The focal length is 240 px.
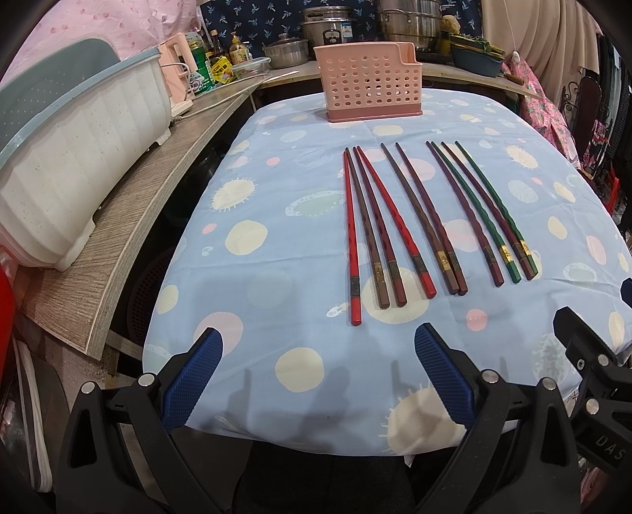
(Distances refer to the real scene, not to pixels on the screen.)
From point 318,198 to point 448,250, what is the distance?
14.8 centimetres

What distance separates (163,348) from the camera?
0.605 feet

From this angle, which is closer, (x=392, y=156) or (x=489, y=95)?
(x=392, y=156)

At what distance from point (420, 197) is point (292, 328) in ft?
0.618

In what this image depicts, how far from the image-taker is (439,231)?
20.8cm

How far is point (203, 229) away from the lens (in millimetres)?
269

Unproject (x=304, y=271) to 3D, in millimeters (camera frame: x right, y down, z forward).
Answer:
(-10, 13, 211)

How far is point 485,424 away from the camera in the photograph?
0.043 m

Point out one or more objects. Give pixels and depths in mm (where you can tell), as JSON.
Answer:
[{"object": "blue spotted tablecloth", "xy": [276, 221], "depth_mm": 255}, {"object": "pink perforated holder", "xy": [373, 87], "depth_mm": 333}, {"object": "white dish rack", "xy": [79, 157]}, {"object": "wooden counter", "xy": [130, 237], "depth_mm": 189}]

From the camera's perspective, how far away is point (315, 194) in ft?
0.884

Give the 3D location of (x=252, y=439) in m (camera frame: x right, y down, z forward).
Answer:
(-0.048, 0.136, 0.139)

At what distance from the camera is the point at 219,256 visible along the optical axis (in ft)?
0.785

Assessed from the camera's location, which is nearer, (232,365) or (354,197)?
(232,365)

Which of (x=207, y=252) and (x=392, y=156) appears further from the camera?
(x=392, y=156)

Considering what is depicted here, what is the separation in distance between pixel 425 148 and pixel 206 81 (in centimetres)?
81.0

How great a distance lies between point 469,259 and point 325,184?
178mm

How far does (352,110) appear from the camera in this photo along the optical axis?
372 mm

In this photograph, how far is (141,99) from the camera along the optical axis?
0.798 ft
